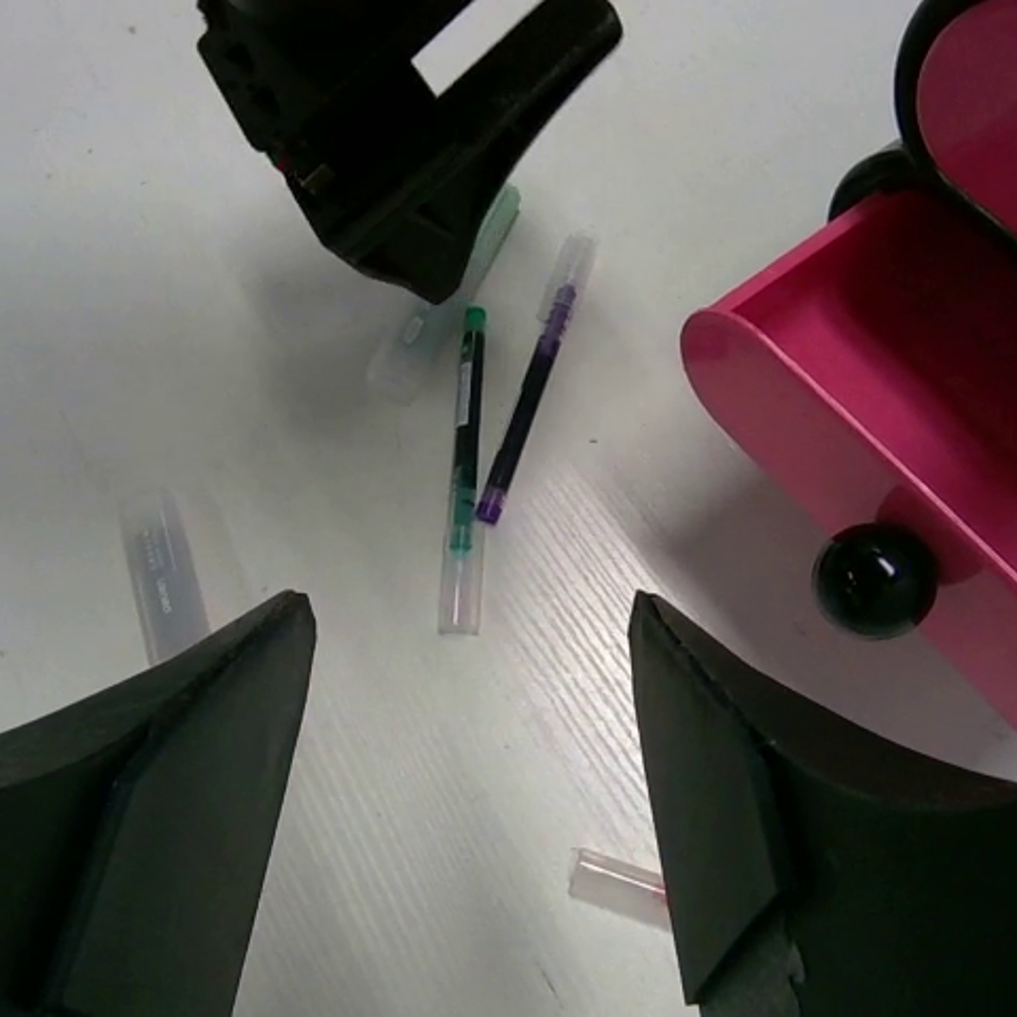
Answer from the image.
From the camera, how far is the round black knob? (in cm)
I'd estimate 20.9cm.

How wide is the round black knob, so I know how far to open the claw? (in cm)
I'd say 2.9cm.

